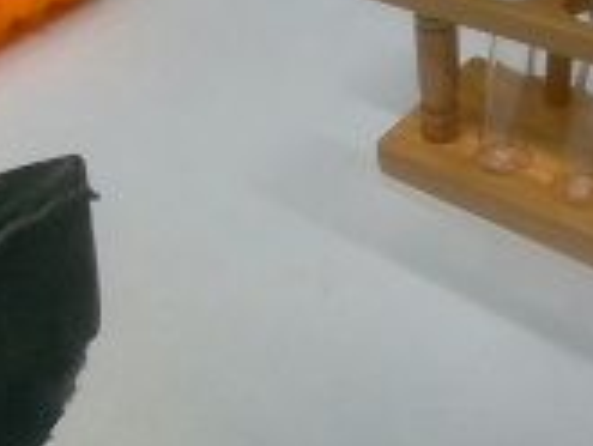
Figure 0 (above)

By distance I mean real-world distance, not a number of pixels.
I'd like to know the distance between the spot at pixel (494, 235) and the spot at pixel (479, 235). approximately 0.2 inches
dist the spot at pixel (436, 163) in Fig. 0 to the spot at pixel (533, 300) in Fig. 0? approximately 2.4 inches
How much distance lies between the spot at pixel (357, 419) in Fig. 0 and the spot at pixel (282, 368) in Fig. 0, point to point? approximately 1.2 inches
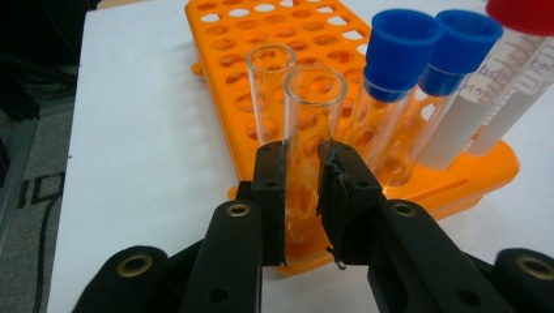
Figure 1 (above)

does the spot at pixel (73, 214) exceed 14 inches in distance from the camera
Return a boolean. false
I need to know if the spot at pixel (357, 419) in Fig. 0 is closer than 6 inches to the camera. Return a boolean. false
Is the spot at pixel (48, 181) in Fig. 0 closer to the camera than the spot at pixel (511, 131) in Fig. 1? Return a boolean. true
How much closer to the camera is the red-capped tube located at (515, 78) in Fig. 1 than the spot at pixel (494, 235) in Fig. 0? 6.9 inches
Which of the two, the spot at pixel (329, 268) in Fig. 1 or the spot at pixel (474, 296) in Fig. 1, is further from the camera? the spot at pixel (329, 268) in Fig. 1
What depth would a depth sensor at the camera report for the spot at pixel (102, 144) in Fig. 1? approximately 8.4 inches
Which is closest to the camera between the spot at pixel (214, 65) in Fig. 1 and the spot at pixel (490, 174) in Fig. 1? the spot at pixel (490, 174) in Fig. 1
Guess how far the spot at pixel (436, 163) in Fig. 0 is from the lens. approximately 10.7 inches
